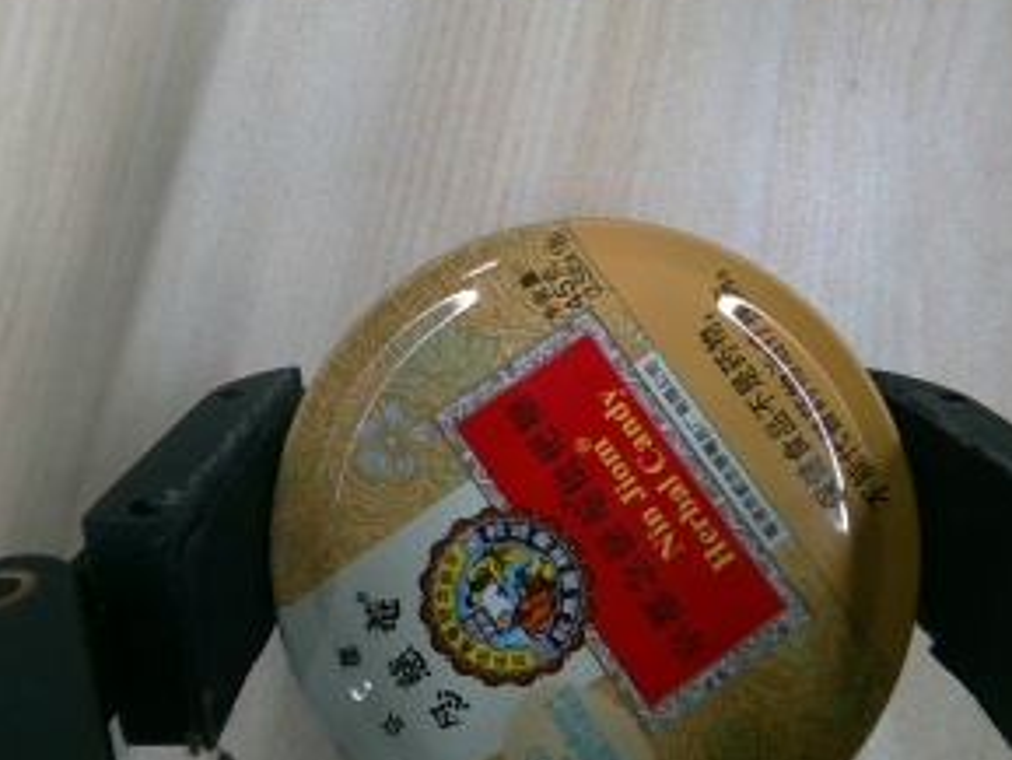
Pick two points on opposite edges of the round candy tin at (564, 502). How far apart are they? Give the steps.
Actual span: about 6.5 cm
Opposite edges: (278, 502), (912, 502)
Span in the image = 912 - 278 = 634 px
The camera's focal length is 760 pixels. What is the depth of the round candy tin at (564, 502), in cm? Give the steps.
Depth = focal length * actual span / span in the image = 760 * 6.5 / 634 = 7.8 cm
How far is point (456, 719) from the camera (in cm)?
7.3
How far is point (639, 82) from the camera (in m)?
0.117
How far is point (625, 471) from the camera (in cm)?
7.5
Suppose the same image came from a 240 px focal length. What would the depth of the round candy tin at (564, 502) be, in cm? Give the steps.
Depth = focal length * actual span / span in the image = 240 * 6.5 / 634 = 2.5 cm
